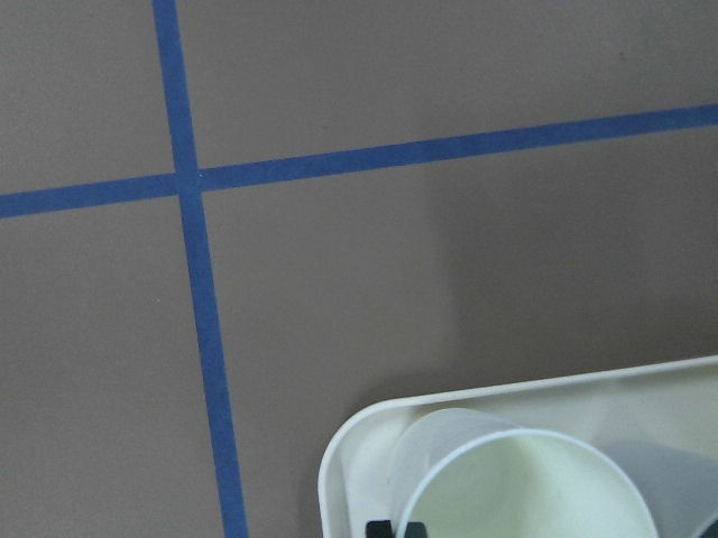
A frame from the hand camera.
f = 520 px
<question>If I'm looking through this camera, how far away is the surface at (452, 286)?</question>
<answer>23.4 cm or so.</answer>
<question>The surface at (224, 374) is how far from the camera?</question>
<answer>Roughly 22.7 cm.</answer>
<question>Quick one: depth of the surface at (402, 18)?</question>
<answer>It's roughly 23.7 cm from the lens.</answer>
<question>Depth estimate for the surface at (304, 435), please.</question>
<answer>Close to 22.7 cm.</answer>
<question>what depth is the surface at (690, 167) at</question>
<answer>24.3 cm from the camera.</answer>
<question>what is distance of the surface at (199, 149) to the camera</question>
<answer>It's roughly 22.9 cm from the lens.</answer>
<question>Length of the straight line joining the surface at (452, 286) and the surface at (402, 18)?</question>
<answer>About 12.4 cm apart.</answer>
